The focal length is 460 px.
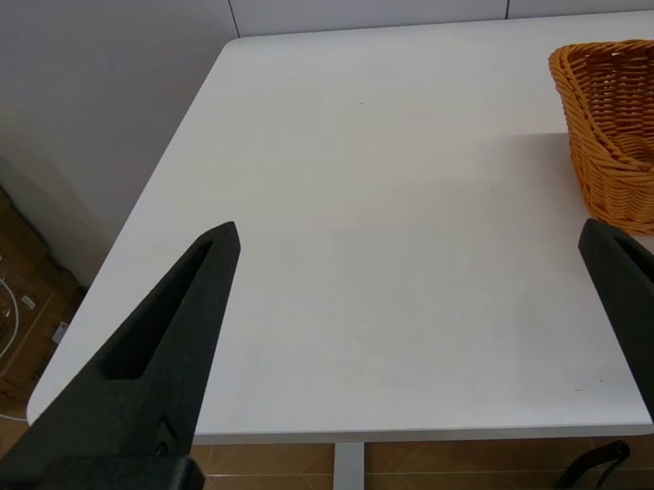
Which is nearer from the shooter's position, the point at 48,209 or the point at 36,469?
the point at 36,469

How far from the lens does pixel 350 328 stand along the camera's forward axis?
326mm

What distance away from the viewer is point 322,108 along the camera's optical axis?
0.542 metres

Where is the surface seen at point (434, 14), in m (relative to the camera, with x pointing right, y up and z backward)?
(0.165, 0.350, -0.679)

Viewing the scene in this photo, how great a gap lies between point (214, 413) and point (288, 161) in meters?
0.266

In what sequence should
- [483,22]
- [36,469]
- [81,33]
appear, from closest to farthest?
[36,469] < [483,22] < [81,33]

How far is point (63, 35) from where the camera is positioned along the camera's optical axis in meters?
0.787

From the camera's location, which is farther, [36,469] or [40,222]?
[40,222]

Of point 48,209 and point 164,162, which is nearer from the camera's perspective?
point 164,162

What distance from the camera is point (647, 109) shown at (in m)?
0.398

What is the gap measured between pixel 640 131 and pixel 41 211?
1.193m

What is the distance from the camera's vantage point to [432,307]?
1.073 feet

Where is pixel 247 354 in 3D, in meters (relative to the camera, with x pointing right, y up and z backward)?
(-0.054, -0.077, -0.323)

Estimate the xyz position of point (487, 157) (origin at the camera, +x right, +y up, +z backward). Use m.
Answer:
(0.161, 0.088, -0.441)

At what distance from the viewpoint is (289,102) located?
1.838 feet

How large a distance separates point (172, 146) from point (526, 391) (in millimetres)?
432

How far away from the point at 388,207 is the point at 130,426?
0.357m

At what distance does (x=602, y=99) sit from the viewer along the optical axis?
1.315 feet

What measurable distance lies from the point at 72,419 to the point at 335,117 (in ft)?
1.607

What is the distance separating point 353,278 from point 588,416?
0.187m

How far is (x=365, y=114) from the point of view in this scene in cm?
52.2

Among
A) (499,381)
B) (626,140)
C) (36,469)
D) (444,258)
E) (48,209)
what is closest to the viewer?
(36,469)

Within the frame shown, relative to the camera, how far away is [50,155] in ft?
3.242
